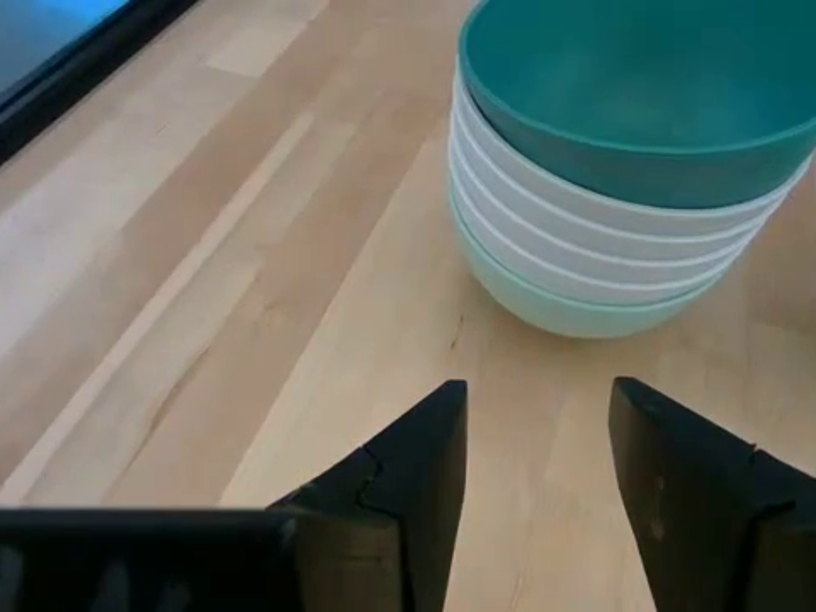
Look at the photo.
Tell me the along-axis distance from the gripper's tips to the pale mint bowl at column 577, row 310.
~0.14 m.
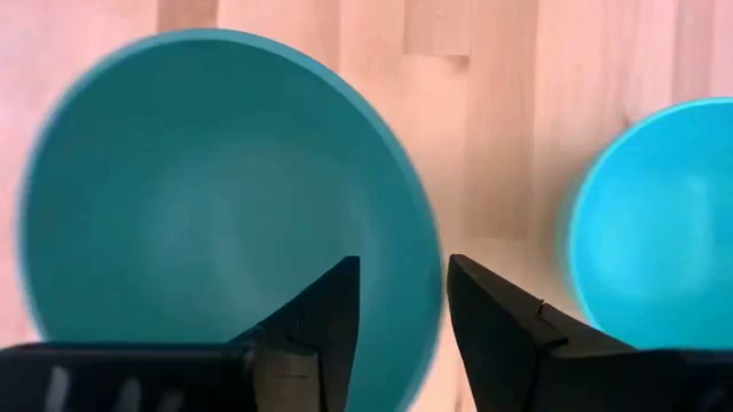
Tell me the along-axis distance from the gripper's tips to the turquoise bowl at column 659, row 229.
~0.14 m.
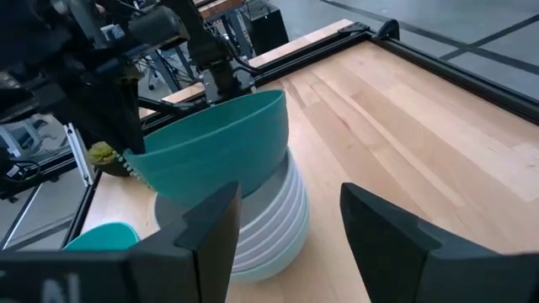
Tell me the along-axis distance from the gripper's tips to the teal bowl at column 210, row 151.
~0.08 m.
